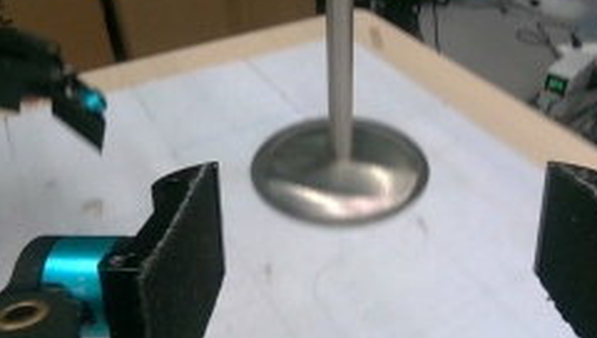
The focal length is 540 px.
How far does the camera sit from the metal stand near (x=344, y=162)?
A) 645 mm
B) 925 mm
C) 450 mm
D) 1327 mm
C) 450 mm
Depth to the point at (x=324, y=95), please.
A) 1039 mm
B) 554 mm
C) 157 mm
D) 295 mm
B) 554 mm
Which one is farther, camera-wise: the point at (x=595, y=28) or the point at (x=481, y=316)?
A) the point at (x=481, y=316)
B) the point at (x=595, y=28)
B) the point at (x=595, y=28)
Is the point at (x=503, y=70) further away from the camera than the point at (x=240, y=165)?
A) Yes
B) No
A) Yes
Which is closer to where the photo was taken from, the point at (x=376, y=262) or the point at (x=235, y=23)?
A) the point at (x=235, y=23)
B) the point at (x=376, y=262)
B) the point at (x=376, y=262)
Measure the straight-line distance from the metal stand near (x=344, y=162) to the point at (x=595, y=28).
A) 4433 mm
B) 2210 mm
B) 2210 mm
